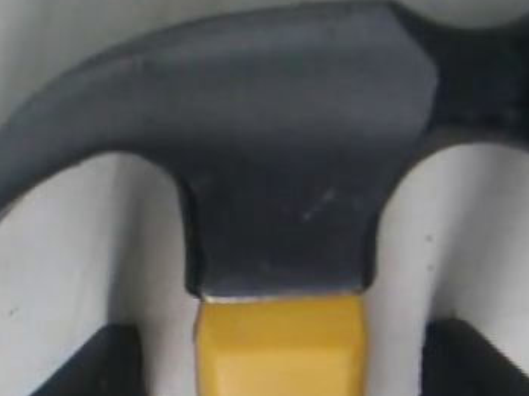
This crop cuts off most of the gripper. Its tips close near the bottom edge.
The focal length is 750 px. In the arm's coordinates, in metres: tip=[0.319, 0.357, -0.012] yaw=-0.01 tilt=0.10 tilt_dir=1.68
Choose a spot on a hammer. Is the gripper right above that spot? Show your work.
Hammer: pixel (286, 119)
Going straight down, the gripper lands at: (285, 381)
Offset right in the image ~ -0.002 m
Offset up in the image ~ 0.046 m
Image right, in the arm's axes = (cos(yaw), sin(yaw)) = (cos(-0.01), sin(-0.01)) = (1.000, -0.010)
Image up, in the arm's axes = (-sin(yaw), cos(yaw)) = (0.010, 1.000)
Move = offset right * image right + offset up * image up = -0.002 * (1.000, -0.010) + 0.046 * (0.010, 1.000) = (-0.002, 0.046) m
New position = tip + move = (0.319, 0.357) + (-0.002, 0.046) = (0.317, 0.403) m
Distance to move = sqrt((-0.002)**2 + 0.046**2) = 0.046 m
Lined up (within 0.02 m)? 0.046 >= 0.02, so no
